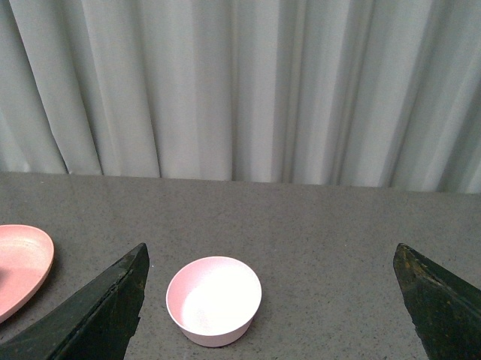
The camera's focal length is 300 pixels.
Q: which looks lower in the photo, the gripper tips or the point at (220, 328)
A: the point at (220, 328)
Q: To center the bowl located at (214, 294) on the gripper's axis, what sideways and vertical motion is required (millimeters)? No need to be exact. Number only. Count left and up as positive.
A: (47, -289)
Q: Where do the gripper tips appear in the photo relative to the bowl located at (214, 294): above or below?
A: above
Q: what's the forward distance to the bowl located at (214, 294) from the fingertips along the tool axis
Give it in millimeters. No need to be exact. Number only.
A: 220
